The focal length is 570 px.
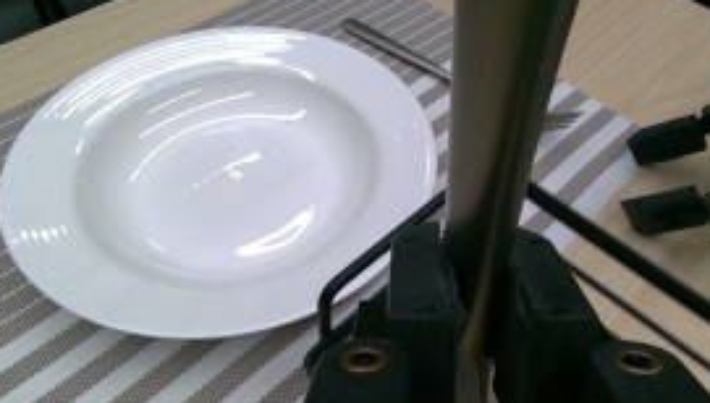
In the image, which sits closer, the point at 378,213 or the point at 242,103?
the point at 378,213

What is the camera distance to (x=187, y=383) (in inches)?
10.13

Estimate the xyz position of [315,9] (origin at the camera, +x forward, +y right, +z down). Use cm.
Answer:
(44.5, -2.8, -14.4)

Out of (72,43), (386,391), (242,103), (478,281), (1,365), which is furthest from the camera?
(72,43)

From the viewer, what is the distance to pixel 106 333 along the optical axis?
27.5cm

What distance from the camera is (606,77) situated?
393 mm

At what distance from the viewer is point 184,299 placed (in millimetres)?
253

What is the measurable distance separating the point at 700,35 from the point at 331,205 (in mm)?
331

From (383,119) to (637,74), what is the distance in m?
0.205

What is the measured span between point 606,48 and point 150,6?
33.9cm

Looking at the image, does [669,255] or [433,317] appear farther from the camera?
[669,255]

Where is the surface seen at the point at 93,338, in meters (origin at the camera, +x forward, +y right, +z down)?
(0.274, -0.120, 0.064)

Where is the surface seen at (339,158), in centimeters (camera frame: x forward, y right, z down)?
(33.1, -0.8, -2.4)

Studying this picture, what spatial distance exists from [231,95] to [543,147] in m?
0.193

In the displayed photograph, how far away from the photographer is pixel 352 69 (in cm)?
34.6

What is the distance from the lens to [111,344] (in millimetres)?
271

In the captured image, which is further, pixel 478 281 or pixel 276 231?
pixel 276 231

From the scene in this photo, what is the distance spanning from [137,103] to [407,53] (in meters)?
0.177

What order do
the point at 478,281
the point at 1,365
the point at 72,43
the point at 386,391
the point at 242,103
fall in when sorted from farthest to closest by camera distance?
the point at 72,43 > the point at 242,103 > the point at 1,365 > the point at 478,281 > the point at 386,391

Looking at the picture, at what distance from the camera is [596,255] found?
11.62 inches

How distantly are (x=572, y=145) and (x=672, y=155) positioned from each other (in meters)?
0.059

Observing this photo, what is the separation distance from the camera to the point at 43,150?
307 millimetres

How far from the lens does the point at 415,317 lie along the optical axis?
7.5 cm
